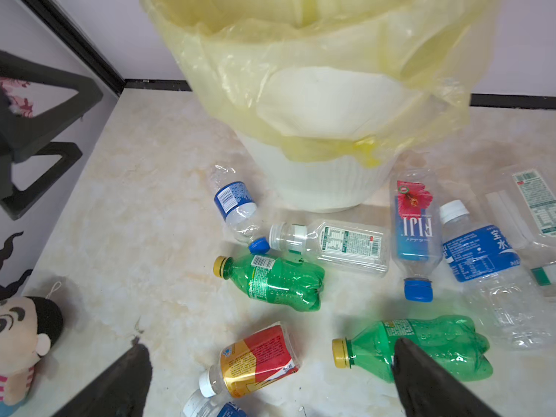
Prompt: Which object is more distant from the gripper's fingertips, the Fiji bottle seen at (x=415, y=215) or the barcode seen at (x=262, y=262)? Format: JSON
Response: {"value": "Fiji bottle"}

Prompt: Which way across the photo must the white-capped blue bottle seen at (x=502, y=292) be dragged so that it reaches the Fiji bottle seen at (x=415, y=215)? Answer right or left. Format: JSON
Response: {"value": "left"}

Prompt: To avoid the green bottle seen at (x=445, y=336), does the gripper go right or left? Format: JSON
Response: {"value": "left"}

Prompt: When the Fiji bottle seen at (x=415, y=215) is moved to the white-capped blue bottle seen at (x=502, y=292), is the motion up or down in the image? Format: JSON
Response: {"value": "down"}

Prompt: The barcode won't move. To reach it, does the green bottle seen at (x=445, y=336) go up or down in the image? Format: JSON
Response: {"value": "up"}

